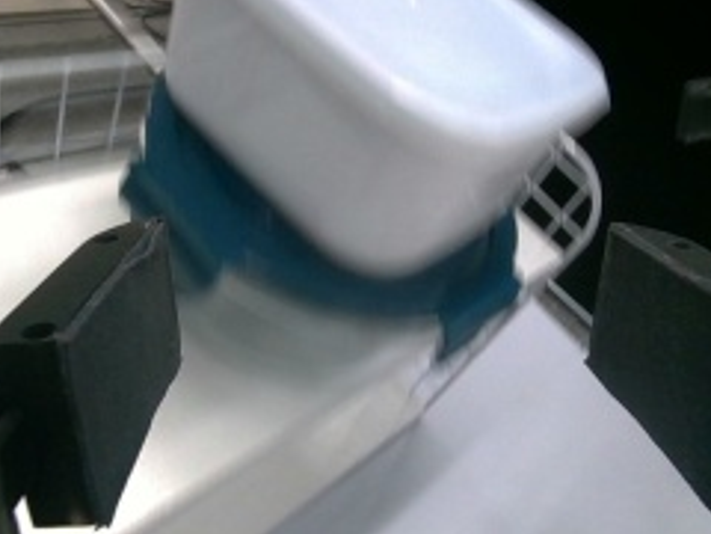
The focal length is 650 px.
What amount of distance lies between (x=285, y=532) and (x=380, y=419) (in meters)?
0.112

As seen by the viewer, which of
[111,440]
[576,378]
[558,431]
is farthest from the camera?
[576,378]

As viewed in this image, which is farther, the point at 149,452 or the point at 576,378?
the point at 576,378

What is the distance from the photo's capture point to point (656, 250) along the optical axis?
9.6 centimetres

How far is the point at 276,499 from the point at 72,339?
0.371 m

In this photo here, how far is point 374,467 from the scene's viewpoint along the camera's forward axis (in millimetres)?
476

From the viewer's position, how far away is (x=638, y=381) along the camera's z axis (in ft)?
0.324

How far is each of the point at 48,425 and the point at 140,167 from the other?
0.143 meters

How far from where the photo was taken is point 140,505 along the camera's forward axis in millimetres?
198

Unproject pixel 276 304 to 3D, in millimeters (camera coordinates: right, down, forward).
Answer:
(-24, 11, 197)

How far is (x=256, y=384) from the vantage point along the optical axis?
24.3cm

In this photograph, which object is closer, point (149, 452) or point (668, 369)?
point (668, 369)

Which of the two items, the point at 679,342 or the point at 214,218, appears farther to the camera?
the point at 214,218

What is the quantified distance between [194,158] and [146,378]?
129 millimetres

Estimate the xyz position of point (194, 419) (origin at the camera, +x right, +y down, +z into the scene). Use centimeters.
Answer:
(-5.7, 5.4, 22.3)

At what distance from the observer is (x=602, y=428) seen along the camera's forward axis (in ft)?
1.961

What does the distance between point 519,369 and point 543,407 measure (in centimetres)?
4.1

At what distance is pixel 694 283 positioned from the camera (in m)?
0.087

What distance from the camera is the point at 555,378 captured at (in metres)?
0.618

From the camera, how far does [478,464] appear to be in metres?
0.516

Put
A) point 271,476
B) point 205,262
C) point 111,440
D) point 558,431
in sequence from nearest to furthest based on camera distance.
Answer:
point 111,440, point 205,262, point 271,476, point 558,431

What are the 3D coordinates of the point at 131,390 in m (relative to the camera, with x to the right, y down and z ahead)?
(-0.032, 0.017, 0.090)

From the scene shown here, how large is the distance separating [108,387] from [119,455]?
1.0cm
